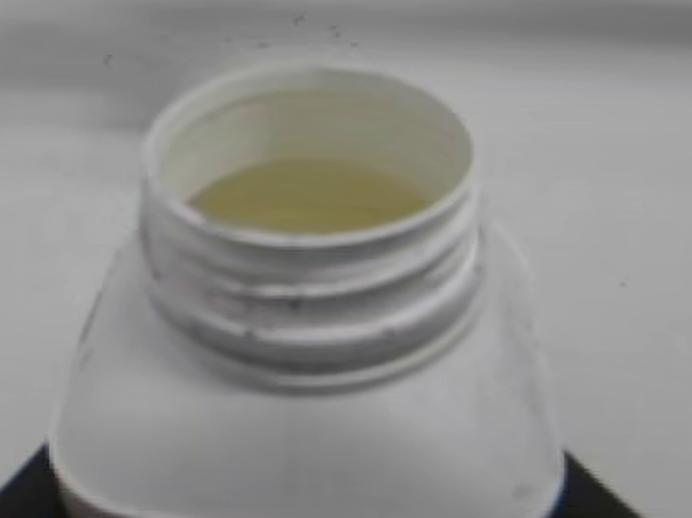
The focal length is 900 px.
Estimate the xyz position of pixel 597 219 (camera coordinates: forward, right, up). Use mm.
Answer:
(284, 77, 12)

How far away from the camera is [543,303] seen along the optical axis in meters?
0.254

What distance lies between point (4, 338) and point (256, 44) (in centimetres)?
18.2

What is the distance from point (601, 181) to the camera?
0.300 m

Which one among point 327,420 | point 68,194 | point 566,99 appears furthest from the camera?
point 566,99

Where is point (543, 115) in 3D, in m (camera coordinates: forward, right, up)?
(0.331, 0.071, 0.052)

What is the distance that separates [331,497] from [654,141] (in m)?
0.262

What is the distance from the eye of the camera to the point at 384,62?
14.22 inches

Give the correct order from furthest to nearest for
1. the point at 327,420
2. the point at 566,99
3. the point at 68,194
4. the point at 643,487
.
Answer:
the point at 566,99, the point at 68,194, the point at 643,487, the point at 327,420

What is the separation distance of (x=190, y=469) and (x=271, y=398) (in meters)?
0.011

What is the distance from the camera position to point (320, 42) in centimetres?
37.4

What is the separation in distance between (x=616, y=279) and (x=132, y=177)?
0.510 ft

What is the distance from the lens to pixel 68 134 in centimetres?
31.7

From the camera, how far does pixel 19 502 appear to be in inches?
3.75

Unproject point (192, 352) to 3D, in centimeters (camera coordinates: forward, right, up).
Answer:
(9.4, -1.6, -1.0)

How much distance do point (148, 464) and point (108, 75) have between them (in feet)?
0.930

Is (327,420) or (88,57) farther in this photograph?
(88,57)

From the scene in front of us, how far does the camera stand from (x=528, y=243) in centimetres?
27.5

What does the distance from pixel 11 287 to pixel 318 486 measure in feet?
0.621

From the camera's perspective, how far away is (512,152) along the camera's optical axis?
0.313 meters

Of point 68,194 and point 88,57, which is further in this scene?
point 88,57

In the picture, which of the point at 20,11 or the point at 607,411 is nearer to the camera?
the point at 607,411

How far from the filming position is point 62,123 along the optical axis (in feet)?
1.055
